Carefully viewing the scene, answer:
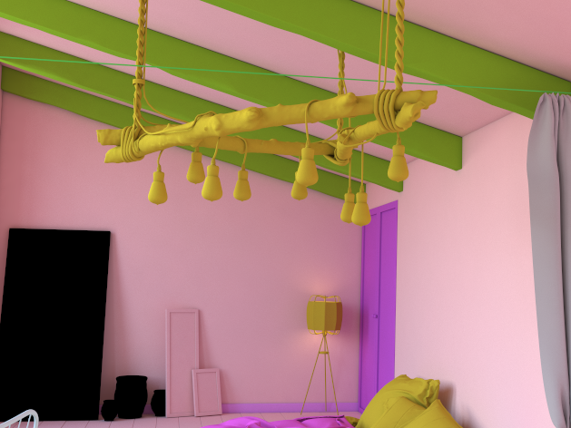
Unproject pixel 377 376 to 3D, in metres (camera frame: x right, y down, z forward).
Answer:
(1.08, 1.92, 9.44)

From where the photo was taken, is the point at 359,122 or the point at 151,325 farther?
the point at 151,325

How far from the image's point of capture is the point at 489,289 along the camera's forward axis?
6.15 metres

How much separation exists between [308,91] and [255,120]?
3.07 m

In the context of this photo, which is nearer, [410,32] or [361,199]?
[361,199]

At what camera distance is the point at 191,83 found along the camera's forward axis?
7.99 metres

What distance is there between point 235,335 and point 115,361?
4.81ft

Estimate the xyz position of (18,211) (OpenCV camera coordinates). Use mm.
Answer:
(-3174, -27, 9935)

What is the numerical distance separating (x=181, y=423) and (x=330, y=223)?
3.10 m

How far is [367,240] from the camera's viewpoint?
10.3 metres

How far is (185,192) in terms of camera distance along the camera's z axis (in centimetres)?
1023

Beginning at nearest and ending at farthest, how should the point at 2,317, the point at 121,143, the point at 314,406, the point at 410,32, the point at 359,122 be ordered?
the point at 121,143 → the point at 410,32 → the point at 359,122 → the point at 2,317 → the point at 314,406

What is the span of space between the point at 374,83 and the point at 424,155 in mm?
961

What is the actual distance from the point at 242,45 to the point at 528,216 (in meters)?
2.54

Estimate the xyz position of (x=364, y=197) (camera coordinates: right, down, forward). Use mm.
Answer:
(411, -87, 4170)

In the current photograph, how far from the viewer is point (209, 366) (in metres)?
10.1

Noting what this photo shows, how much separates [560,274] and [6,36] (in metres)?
6.07

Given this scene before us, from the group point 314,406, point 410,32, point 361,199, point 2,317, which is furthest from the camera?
point 314,406

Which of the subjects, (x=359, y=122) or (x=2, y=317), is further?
(x=2, y=317)

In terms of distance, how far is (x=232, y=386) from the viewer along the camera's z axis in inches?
398

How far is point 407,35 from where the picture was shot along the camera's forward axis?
15.7 feet

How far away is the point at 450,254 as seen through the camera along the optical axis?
7074 millimetres

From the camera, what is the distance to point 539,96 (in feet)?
16.0
